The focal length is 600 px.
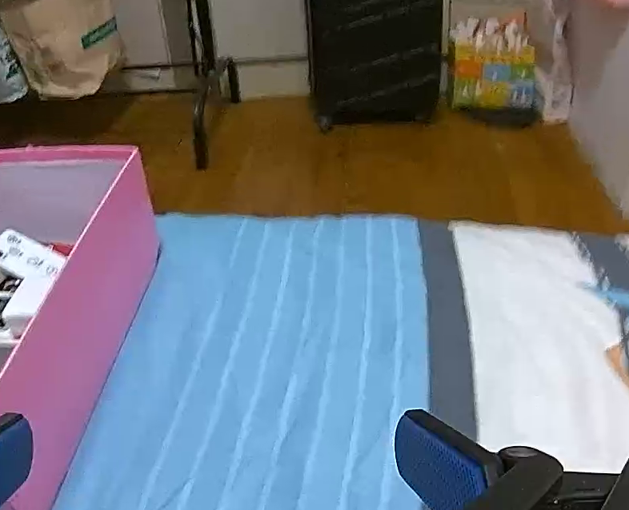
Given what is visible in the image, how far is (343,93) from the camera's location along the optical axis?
5.146 feet

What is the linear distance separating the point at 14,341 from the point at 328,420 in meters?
0.235

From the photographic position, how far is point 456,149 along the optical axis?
60.76 inches

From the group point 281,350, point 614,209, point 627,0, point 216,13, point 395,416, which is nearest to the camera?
point 395,416

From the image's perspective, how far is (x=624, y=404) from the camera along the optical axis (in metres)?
0.358

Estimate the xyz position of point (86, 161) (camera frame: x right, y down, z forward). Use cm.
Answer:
(-18.6, -7.9, 46.2)

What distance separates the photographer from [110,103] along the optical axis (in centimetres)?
180.9

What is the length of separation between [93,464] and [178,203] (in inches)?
41.58

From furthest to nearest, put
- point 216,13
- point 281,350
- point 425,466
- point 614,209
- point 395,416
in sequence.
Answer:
point 216,13
point 614,209
point 281,350
point 395,416
point 425,466

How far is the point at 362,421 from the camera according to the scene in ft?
1.194

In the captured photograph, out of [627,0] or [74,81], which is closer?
[627,0]

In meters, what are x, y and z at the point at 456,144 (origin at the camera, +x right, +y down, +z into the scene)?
(0.390, -0.299, 1.571)

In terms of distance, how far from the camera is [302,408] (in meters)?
0.375

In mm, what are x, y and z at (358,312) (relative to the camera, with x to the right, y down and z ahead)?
(33, 43, 445)

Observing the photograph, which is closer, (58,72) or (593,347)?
(593,347)

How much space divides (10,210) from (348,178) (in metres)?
1.010

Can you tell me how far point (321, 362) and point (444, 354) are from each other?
86 mm

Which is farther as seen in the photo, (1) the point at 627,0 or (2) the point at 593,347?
(1) the point at 627,0

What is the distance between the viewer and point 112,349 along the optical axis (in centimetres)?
41.0

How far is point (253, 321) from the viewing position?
1.458 ft

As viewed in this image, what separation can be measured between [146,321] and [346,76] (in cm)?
122.7

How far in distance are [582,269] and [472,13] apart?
1386 millimetres

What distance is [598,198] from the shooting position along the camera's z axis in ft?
4.539
